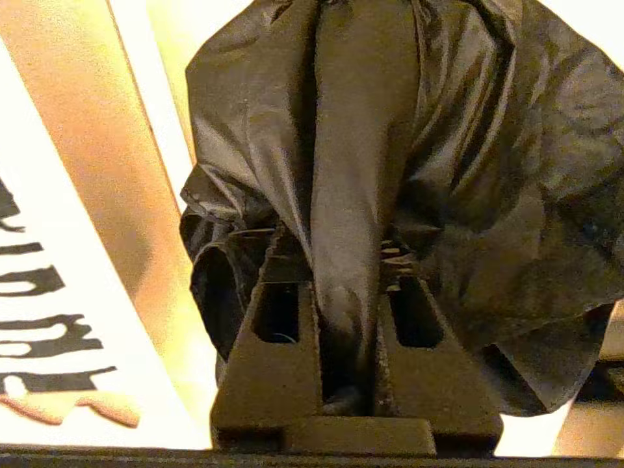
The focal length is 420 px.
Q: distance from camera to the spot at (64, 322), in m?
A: About 0.744 m
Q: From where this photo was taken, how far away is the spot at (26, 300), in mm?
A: About 709 mm
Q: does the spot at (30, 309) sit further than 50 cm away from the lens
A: Yes
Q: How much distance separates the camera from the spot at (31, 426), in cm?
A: About 99.6 cm
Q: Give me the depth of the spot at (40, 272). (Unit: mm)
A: About 664 mm
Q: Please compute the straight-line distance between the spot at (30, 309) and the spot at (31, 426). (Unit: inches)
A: About 18.8 in
